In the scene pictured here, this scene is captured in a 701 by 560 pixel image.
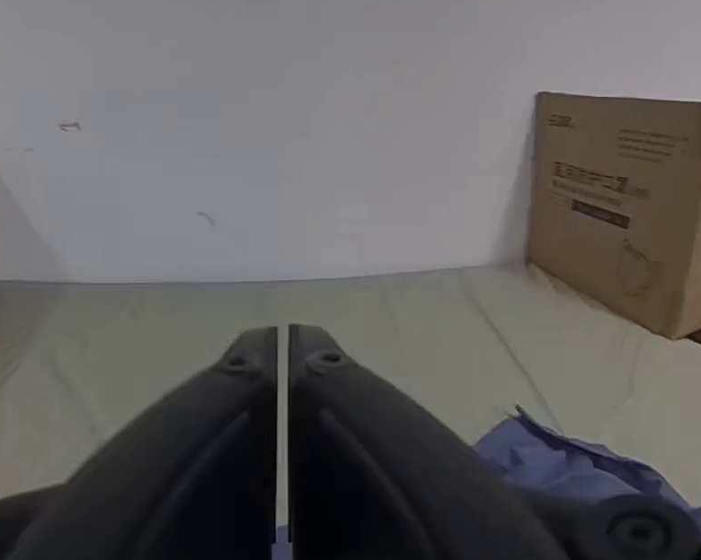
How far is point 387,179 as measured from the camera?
130.3 centimetres

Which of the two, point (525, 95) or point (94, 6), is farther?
point (525, 95)

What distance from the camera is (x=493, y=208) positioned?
143.6 cm

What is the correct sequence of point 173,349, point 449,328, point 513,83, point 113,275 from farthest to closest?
point 513,83
point 113,275
point 449,328
point 173,349

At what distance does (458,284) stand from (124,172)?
2.866ft

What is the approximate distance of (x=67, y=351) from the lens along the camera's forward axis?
0.854m

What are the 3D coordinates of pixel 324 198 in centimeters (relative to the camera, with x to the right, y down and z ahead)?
(-6.3, -20.2, 127.2)

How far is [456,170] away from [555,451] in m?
0.862

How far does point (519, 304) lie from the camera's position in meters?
1.196

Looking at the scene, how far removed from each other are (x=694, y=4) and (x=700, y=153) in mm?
1061

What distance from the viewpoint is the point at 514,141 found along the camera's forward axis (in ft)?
4.529

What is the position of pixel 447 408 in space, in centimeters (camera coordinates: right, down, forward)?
(15.2, 20.8, 80.5)

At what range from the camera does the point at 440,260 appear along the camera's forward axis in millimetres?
1439

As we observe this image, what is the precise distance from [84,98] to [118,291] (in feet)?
1.539

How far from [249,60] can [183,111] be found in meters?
0.198

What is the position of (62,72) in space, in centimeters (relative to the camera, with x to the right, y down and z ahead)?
(-66.6, -45.0, 97.7)

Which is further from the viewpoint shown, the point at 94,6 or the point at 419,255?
the point at 419,255

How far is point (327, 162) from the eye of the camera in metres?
1.241

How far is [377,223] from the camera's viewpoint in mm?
1340

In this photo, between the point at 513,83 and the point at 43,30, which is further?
the point at 513,83

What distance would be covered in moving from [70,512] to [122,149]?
1.186 meters

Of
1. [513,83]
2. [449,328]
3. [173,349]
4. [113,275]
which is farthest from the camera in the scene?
[513,83]

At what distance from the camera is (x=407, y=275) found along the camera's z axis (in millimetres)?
1384
